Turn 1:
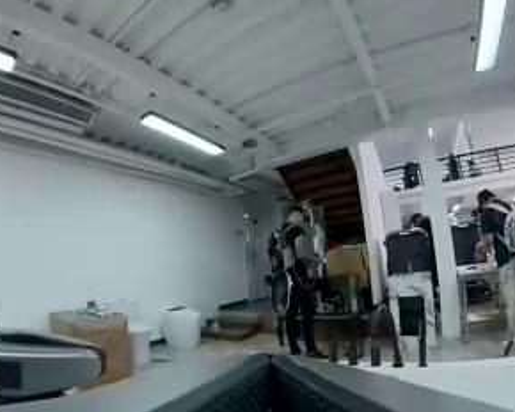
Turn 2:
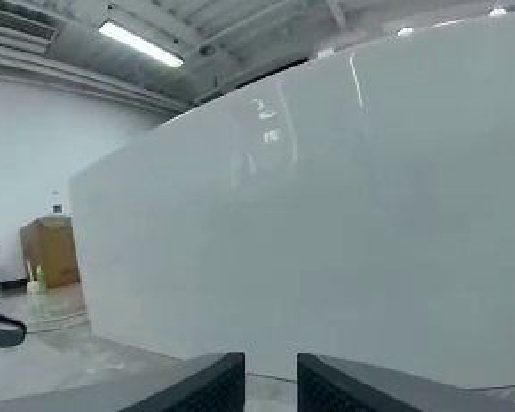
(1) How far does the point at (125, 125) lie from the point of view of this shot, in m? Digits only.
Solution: 3.82
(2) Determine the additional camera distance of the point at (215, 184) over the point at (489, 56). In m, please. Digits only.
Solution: 0.23
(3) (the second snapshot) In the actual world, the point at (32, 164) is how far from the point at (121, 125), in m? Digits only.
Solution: 1.45
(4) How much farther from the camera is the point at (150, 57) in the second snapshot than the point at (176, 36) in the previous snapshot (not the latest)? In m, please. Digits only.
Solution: 1.44
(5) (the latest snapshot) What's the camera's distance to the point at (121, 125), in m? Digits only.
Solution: 3.76
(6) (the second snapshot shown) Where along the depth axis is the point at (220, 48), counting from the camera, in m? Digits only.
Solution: 3.46
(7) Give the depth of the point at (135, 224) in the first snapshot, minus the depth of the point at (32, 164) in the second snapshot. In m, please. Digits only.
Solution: 0.90
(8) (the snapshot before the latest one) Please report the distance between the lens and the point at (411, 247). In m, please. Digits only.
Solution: 2.95
